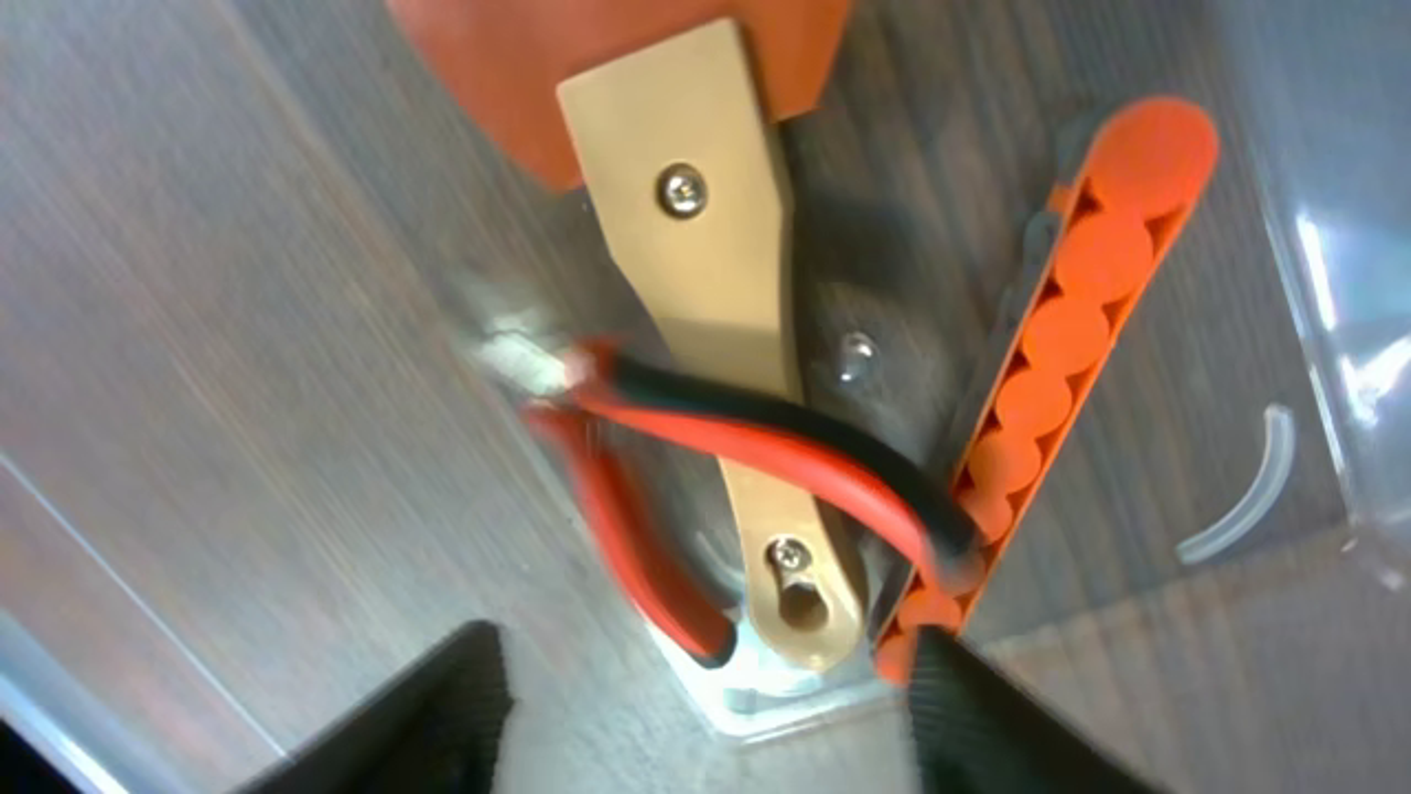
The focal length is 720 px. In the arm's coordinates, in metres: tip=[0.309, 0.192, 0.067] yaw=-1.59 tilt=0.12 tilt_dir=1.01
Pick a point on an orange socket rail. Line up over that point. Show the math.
Orange socket rail: at (1129, 199)
Spot straight below the gripper: (727, 470)
Error right in the image ~ 0.066 m
Error up in the image ~ 0.055 m
Image right, in the arm's axes = (cos(yaw), sin(yaw)) = (cos(-1.59), sin(-1.59)) = (-0.019, -1.000)
Image up, in the arm's axes = (-sin(yaw), cos(yaw)) = (1.000, -0.019)
Move = error right * image right + error up * image up = 0.066 * (-0.019, -1.000) + 0.055 * (1.000, -0.019) = (0.054, -0.067) m
New position = tip + move = (0.309, 0.192) + (0.054, -0.067) = (0.363, 0.125) m
Length of the move = sqrt(0.054**2 + (-0.067)**2) = 0.086 m
Lined up before moving (within 0.02 m)? 0.086 >= 0.02, so no
